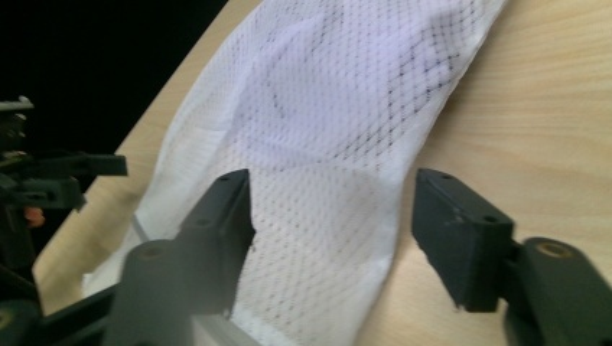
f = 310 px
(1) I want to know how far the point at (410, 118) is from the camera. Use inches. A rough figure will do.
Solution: 6 in
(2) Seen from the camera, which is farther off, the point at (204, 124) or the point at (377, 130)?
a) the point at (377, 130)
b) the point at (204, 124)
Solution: b
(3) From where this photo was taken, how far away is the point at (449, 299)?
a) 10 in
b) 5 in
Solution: b
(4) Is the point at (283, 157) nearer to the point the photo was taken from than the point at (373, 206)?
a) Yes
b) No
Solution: b
